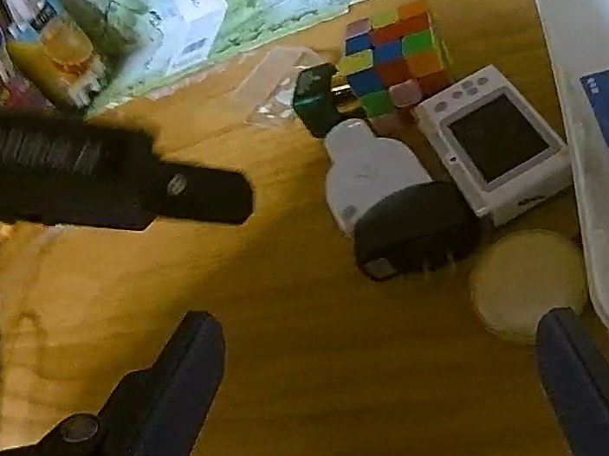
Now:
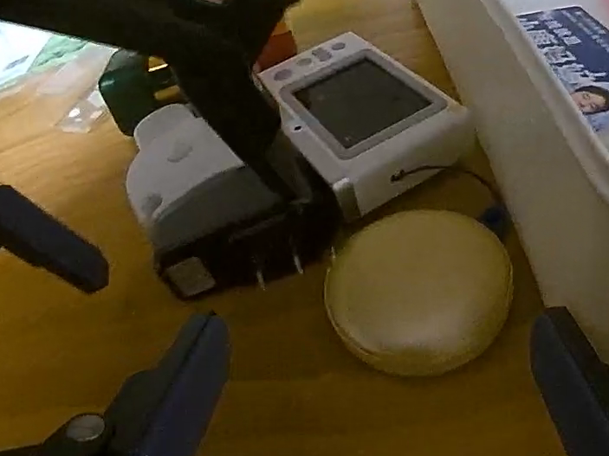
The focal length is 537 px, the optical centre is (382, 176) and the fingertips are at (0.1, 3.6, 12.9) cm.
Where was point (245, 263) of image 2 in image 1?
[416, 259]
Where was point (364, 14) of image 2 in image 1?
[505, 27]
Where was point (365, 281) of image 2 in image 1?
[495, 278]
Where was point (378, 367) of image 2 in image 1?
[502, 338]
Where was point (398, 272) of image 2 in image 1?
[516, 274]
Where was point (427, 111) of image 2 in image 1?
[544, 154]
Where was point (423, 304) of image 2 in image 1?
[530, 300]
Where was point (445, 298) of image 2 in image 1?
[544, 297]
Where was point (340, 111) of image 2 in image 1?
[483, 145]
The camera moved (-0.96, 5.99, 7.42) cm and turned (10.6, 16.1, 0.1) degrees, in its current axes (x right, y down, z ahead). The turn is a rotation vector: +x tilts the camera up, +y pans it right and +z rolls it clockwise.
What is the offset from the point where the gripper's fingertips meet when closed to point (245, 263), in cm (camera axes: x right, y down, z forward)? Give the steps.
Same point in image 1: (416, 259)
Lens distortion: small
With the camera's turn undone = (416, 259) rotated by (-10.6, -16.1, -0.1) degrees = (261, 369)
Disparity in y = 369 − 263 = 106 px
Pixels from centre = 369 − 176 = 193 px
Depth = (focal length × move down − pixels from centre × move ahead) / disparity = (537 × 5.99 − 193 × 7.42) / 106 = (3216.63 − 1432.06) / 106 = 1784.57 / 106 = 16.8 cm
Right of the camera ≈ -4.5 cm
Down from the camera ≈ 2.8 cm
Offset = (right, down, depth) − fingertips = (-4.5, 2.8, 16.8) − (0.1, 3.6, 12.9) = (-4.6, -0.8, 3.9) cm
Between the fingers? no
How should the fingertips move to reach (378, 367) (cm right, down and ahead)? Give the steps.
Same point in image 1: (502, 338)
Lens distortion: small
With the camera's turn undone = (502, 338) rotated by (-10.6, -16.1, -0.1) degrees = (352, 449)
Disparity in y = 449 − 367 = 82 px
Pixels from centre = 449 − 176 = 273 px
Depth = (focal length × move down − pixels from centre × move ahead) / disparity = (537 × 5.99 − 273 × 7.42) / 82 = (3216.63 − 2025.66) / 82 = 1190.97 / 82 = 14.5 cm
Right of the camera ≈ -0.1 cm
Down from the camera ≈ 5.4 cm
Offset = (right, down, depth) − fingertips = (-0.1, 5.4, 14.5) − (0.1, 3.6, 12.9) = (-0.2, 1.8, 1.6) cm
Between the fingers? no
